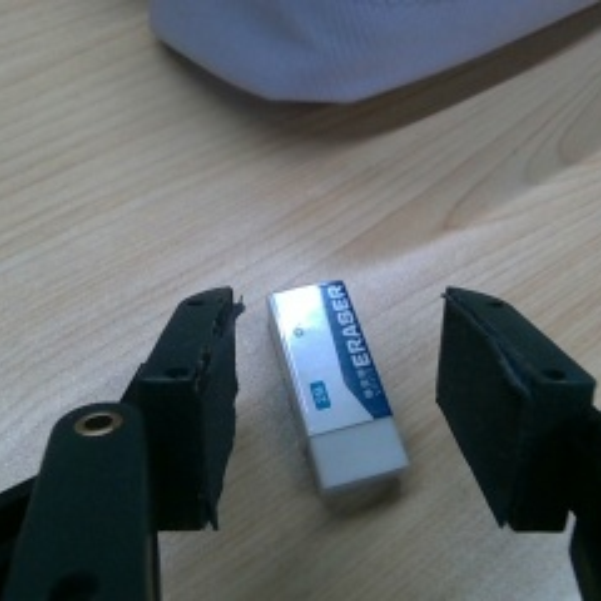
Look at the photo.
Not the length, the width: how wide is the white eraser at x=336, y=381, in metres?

Probably around 0.018 m.

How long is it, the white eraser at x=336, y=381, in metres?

Looks like 0.044 m.

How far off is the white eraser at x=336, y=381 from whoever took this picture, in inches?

About 4.3 in.

